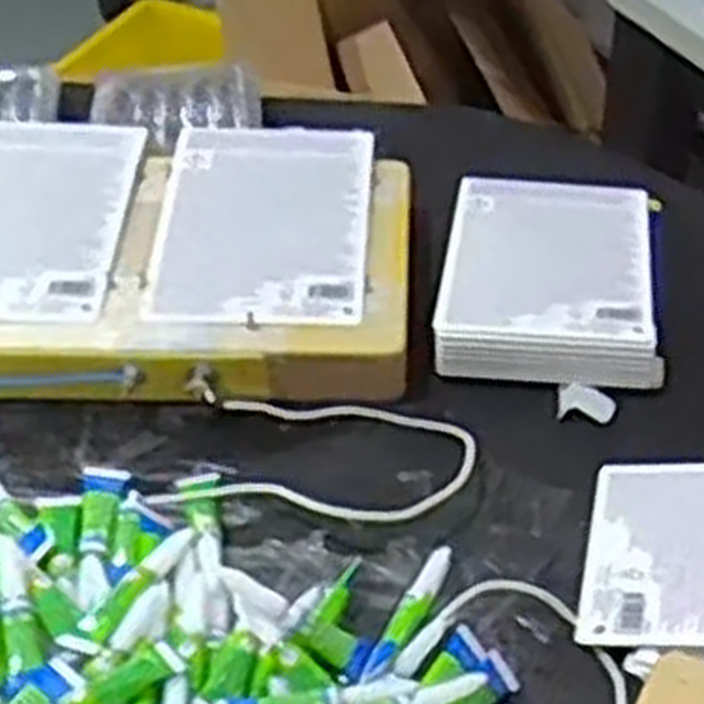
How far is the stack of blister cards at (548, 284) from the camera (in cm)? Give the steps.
Opposite edges: (436, 297), (655, 297)
Actual size: about 12.6 cm
Size in pixels = 655 - 436 = 219 px
Focal length: about 1270 px
Depth = focal length * actual size / size in pixels = 1270 * 12.6 / 219 = 73.1 cm
